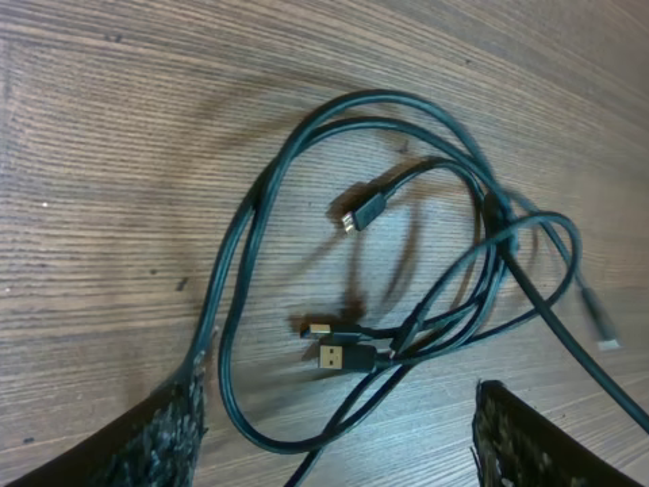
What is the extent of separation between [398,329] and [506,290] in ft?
0.349

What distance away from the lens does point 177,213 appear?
0.184m

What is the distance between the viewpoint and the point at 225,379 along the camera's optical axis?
207mm

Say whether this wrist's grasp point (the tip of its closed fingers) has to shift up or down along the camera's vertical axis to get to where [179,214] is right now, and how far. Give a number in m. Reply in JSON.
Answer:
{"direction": "up", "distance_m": 0.046}

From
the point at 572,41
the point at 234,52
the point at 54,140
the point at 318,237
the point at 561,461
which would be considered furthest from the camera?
the point at 572,41

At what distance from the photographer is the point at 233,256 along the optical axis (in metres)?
0.201

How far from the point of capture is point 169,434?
79mm

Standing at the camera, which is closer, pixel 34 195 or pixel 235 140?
pixel 34 195

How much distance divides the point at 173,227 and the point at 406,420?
202 mm

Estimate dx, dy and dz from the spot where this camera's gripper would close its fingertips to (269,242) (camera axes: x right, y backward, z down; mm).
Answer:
(-29, -113, -34)

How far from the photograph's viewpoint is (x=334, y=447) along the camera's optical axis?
0.262m

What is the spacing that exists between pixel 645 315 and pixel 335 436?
1.349 feet

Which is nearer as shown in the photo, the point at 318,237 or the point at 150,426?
the point at 150,426

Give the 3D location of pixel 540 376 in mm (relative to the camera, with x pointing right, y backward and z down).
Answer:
(188, -372, 116)

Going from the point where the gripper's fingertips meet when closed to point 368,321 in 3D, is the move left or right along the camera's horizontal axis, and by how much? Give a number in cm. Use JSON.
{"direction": "right", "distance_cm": 2.2}

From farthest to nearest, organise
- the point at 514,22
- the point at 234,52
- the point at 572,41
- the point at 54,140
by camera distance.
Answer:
the point at 572,41, the point at 514,22, the point at 234,52, the point at 54,140

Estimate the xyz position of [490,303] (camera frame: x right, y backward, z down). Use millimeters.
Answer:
(110, -287, 40)

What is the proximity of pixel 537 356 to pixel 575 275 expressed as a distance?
76 mm

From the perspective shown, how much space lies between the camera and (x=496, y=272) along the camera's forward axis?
0.942ft

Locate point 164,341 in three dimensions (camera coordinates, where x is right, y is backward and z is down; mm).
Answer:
(-69, -194, 43)

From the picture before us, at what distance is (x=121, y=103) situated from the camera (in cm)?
16.4

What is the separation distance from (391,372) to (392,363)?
0.073 ft

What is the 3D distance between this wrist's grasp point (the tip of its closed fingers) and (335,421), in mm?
169

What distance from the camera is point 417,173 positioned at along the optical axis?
241 mm

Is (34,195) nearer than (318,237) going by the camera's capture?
Yes

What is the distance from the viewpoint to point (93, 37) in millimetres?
155

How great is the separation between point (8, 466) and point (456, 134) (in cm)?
26.0
